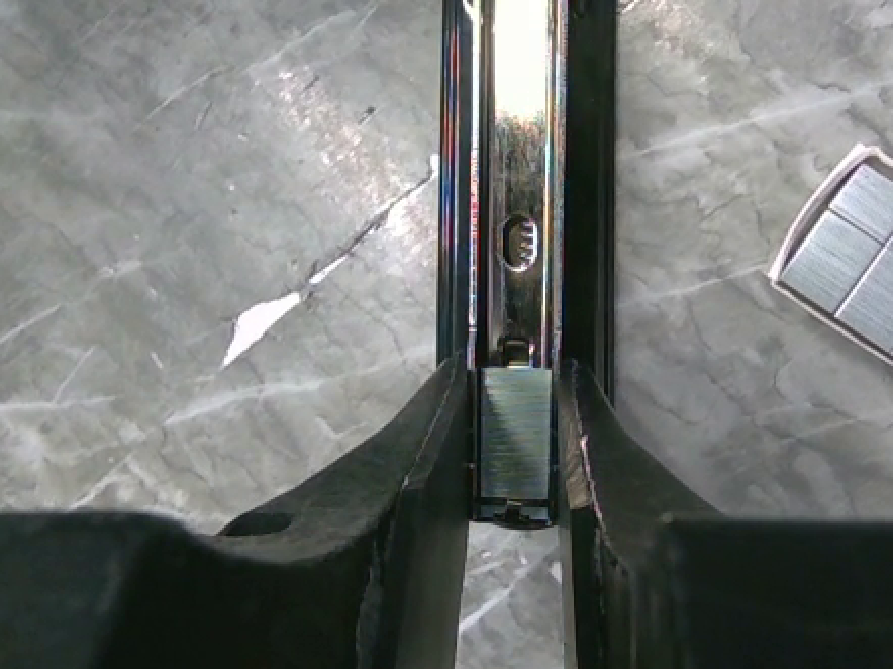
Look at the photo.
how far is the stapler at 520,106 off the gripper centerline, left or right (millimetres)? Leave out the unit. Count left as positive.
-1

What distance is the staples at 514,431 from the robot's fingertips (millimetres)? Leave out the unit.
16

How far is the stapler at 520,106 in front of your fingers, counting only the direction they point (millimetres)? Leave out the unit.
26

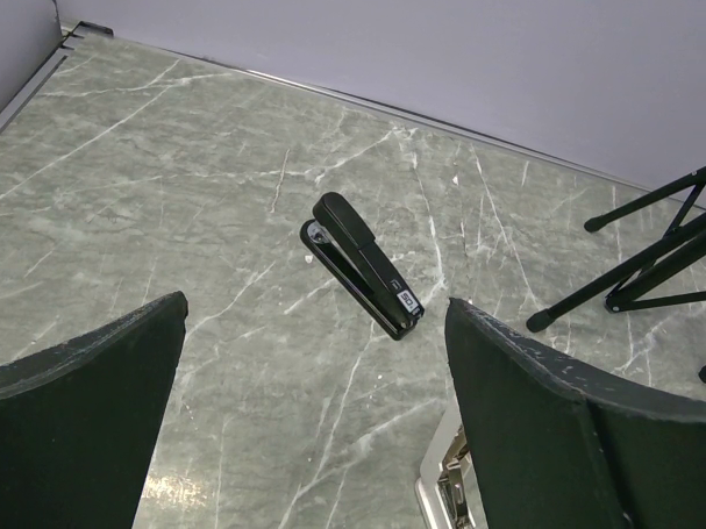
how far is the black stapler at 363,264 off the gripper centerline, left or right (millimetres)? Leave out the unit. Positive means left.
-33

How far is the black stapler at 363,264 in front of your fingers, counting only the direction they point (millimetres)? Leave out the unit.
181

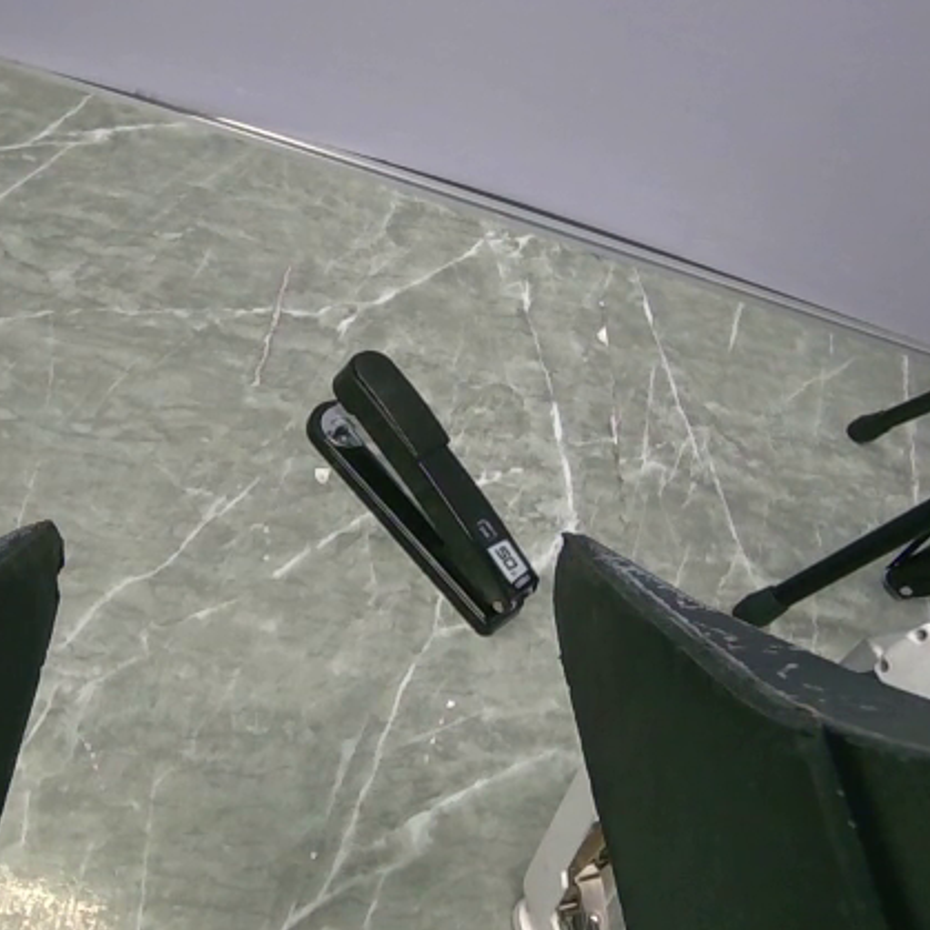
how far is the black stapler at 431,491 off the gripper centerline, left or right (millimetres)? Leave out the unit. Count left as positive.
-49

How far is the black stapler at 431,491 in front of your fingers, counting only the direction they point (millimetres)? Leave out the unit.
174

